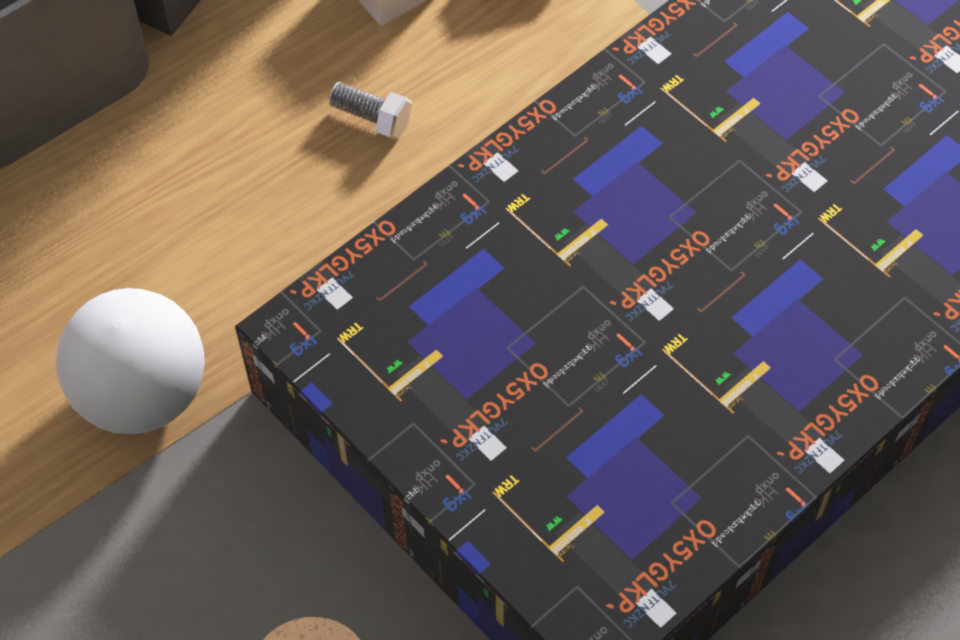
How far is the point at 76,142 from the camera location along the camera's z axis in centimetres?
80.3

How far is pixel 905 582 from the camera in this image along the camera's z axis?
0.696 m

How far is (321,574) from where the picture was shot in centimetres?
70.0

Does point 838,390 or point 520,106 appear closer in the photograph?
point 838,390

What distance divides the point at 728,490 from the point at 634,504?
0.035 m

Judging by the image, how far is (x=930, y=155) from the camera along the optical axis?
28.69 inches

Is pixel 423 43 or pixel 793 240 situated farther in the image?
pixel 423 43

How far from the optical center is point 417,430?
26.35 inches

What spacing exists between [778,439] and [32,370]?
0.999ft

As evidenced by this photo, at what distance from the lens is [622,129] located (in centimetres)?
73.7

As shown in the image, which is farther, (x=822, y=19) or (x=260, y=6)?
(x=260, y=6)

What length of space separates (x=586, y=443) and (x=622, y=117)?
14.9 centimetres

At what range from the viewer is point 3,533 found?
0.710 metres

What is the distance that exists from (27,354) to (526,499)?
23.0 cm

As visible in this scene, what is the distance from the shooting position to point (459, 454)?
66.4 centimetres

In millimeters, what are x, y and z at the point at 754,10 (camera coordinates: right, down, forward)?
(116, -131, 767)

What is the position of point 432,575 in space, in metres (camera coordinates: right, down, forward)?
(-0.018, 0.097, 0.693)
